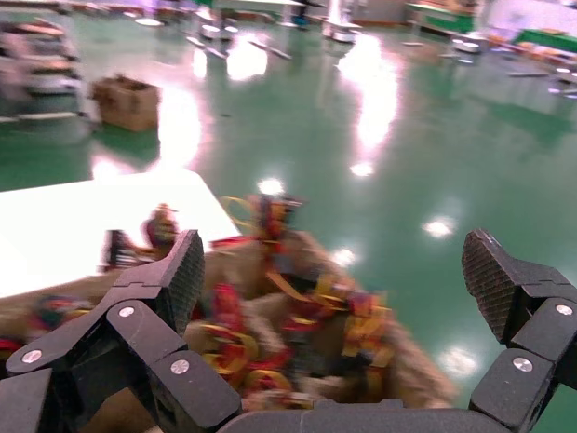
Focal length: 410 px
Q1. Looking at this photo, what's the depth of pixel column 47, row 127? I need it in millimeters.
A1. Pixel column 47, row 127 sits about 2879 mm away.

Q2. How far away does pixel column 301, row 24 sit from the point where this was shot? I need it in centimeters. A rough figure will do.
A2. The camera is 715 cm from pixel column 301, row 24.

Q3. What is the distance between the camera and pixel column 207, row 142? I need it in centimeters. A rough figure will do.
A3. 296 cm or so.

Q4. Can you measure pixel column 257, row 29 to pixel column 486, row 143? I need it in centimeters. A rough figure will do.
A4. Just about 426 cm.

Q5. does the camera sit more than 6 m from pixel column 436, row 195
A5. nope

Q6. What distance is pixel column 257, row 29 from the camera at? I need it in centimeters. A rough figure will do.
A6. 639 cm.

